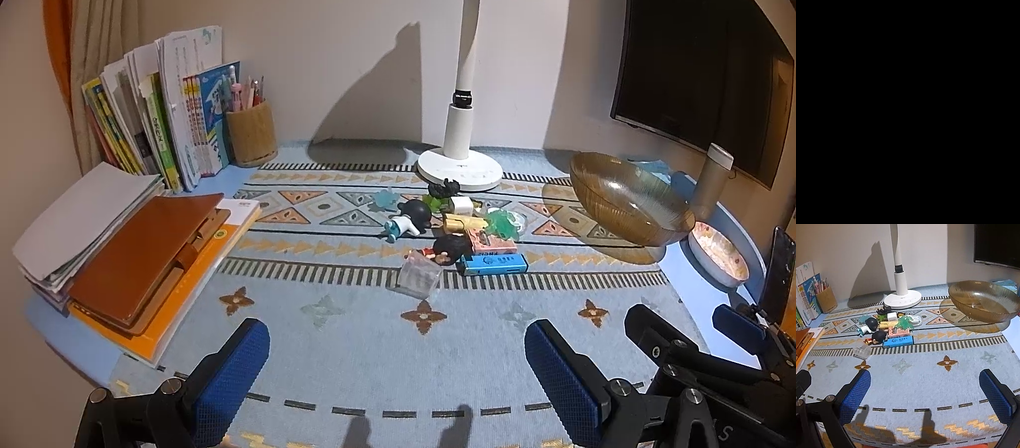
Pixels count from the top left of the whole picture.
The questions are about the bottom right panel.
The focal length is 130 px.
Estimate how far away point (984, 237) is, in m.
0.354
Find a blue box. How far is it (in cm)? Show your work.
Pixel: (898, 341)
Opposite edges: (882, 344), (913, 339)
Size in the image = sqrt((913 - 882)^2 + (344 - 339)^2) = 31 px
Real size ≈ 8.0 cm
Depth = focal length * real size / size in the image = 130 * 8.0 / 31 = 33.5 cm
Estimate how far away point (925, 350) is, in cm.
31.4
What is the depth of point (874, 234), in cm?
41.3
